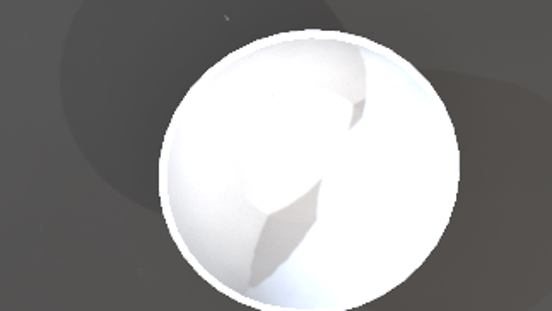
How far away does the bowl at column 308, row 173 sit from the point where this was shot?
29.5 centimetres
How far off is the point at column 139, row 79 from whoever took this picture?
28.1 centimetres
How far is the point at column 134, row 180 to the bowl at column 308, row 173?
7.7 centimetres
What is the distance between the camera and the point at column 489, row 140?
30.0 centimetres
what depth is the point at column 417, row 190 at
28.4 centimetres
